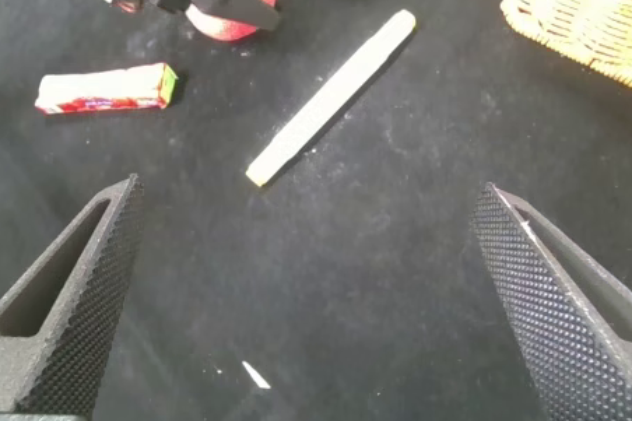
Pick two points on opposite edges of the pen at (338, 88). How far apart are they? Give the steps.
Physical span ≈ 15.6 cm
Opposite edges: (251, 180), (411, 14)
Span in pixels = sqrt((411 - 251)^2 + (180 - 14)^2) = 231 px
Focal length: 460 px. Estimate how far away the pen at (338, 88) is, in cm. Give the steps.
Depth = focal length * physical span / span in pixels = 460 * 15.6 / 231 = 31.1 cm
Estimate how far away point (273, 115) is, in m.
0.328
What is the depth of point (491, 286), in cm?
25.2
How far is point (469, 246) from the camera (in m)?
0.262
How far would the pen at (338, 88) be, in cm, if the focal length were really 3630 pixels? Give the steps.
Depth = focal length * physical span / span in pixels = 3630 * 15.6 / 231 = 245.1 cm
